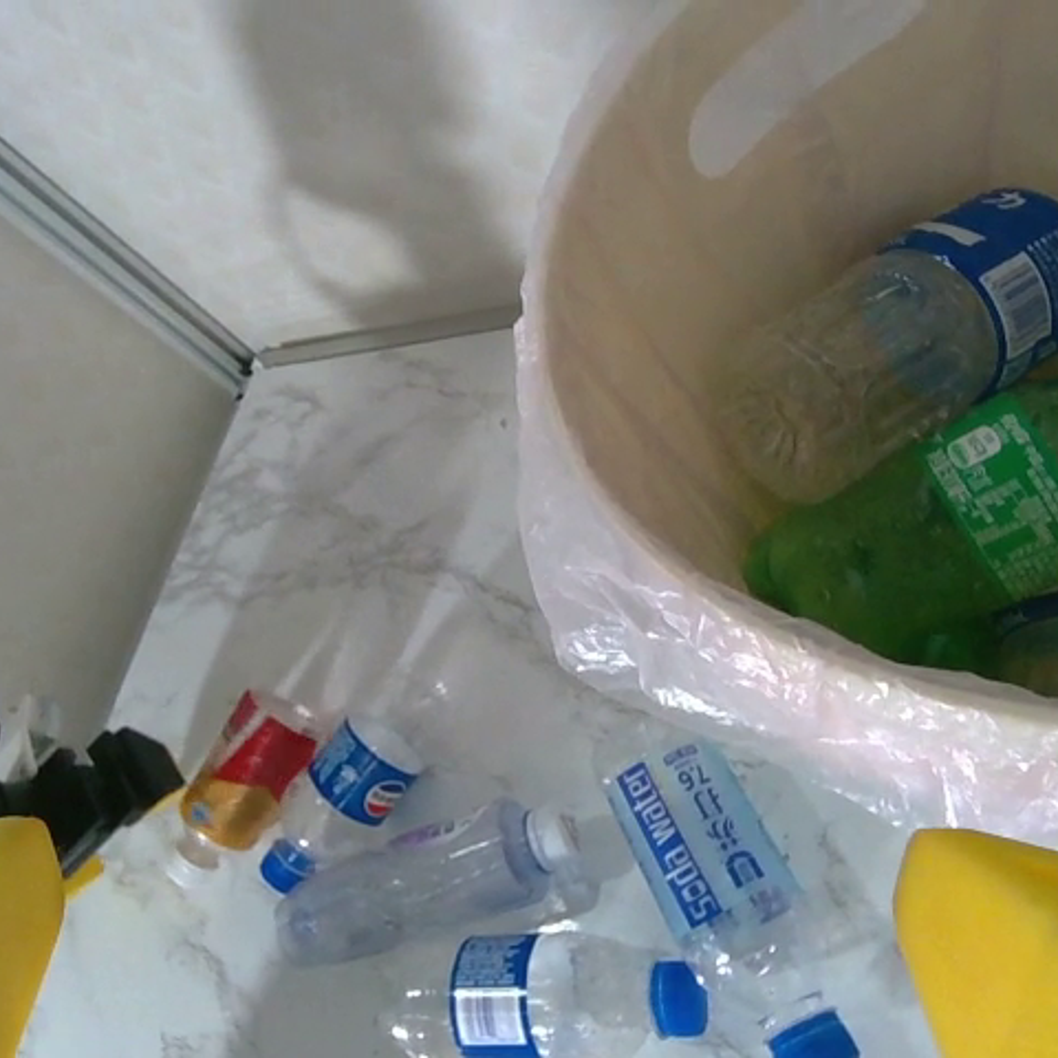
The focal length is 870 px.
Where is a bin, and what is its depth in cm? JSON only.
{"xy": [754, 142], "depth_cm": 28.3}
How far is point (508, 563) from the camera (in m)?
0.586
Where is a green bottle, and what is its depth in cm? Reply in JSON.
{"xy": [1054, 479], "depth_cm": 24.7}
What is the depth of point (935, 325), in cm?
27.0
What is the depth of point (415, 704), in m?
0.574
